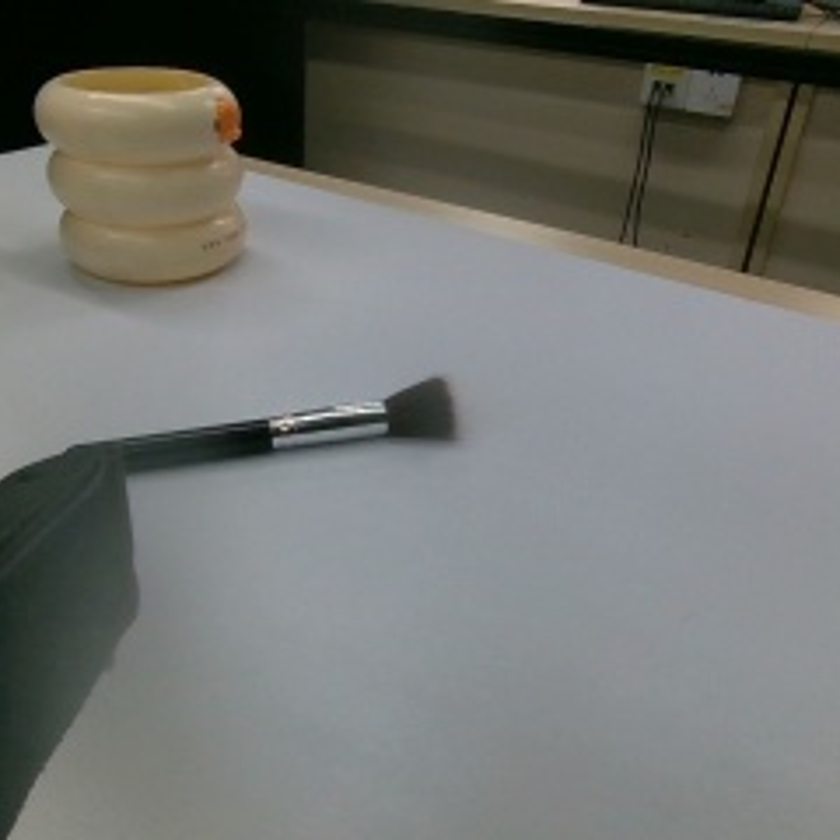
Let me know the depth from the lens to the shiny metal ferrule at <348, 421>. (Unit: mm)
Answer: Estimated at 298 millimeters.
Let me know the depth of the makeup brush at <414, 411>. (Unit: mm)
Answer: Estimated at 304 millimeters.
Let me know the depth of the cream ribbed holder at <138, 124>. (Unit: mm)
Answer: Estimated at 367 millimeters.
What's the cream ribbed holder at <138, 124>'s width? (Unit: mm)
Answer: About 98 millimeters across.
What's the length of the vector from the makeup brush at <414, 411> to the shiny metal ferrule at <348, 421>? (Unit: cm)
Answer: The distance is about 2.7 centimeters.
